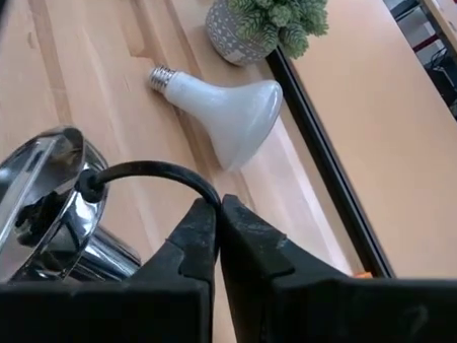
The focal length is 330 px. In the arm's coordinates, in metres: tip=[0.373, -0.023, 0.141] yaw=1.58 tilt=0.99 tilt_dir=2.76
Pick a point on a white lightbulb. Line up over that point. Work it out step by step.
White lightbulb: at (222, 105)
Where the gripper would land: (88, 284)
Offset right in the image ≈ 0.081 m
Offset up in the image ≈ 0.150 m
Image right, in the arm's axes = (cos(yaw), sin(yaw)) = (cos(1.58), sin(1.58)) = (-0.009, 1.000)
Image up, in the arm's axes = (-sin(yaw), cos(yaw)) = (-1.000, -0.009)
Move = offset right × image right + offset up × image up = 0.081 × (-0.009, 1.000) + 0.150 × (-1.000, -0.009) = (-0.151, 0.080) m
New position = tip + move = (0.373, -0.023) + (-0.151, 0.080) = (0.222, 0.057) m
Distance to move = √((-0.151)² + 0.080²) = 0.171 m
Lined up before moving (within 0.02 m)? 0.171 ≥ 0.02, so no
